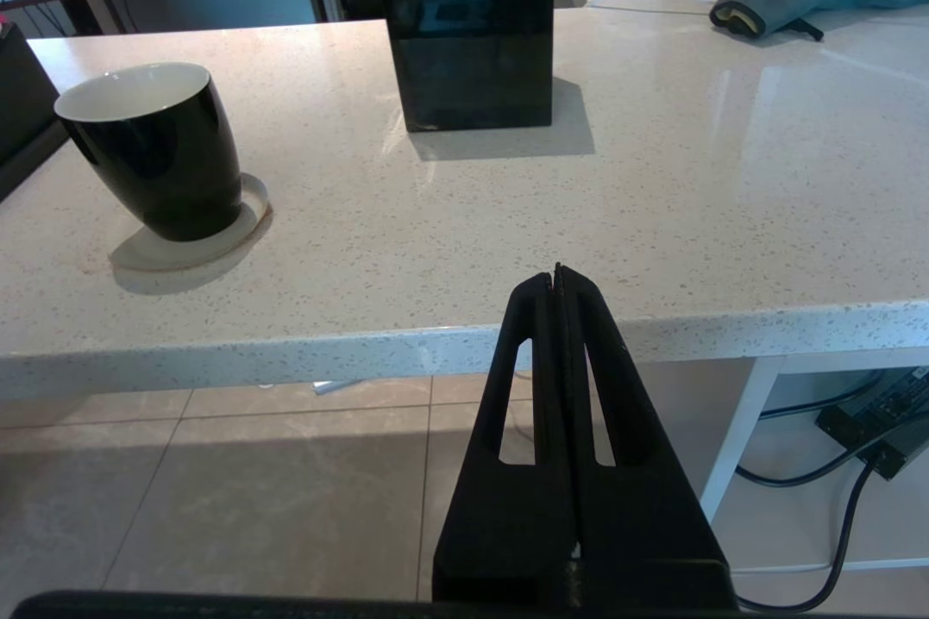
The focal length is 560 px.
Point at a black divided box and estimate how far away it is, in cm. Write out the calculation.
Position in the image: (469, 42)
Edge pixels: (394, 65), (551, 65)
Span in the image = 551 - 394 = 157 px
Physical span ≈ 11.9 cm
Distance from the camera = focal length · physical span / span in the image = 560 · 11.9 / 157 = 42.4 cm
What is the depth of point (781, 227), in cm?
34.4
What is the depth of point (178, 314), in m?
0.309
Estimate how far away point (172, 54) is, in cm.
61.2
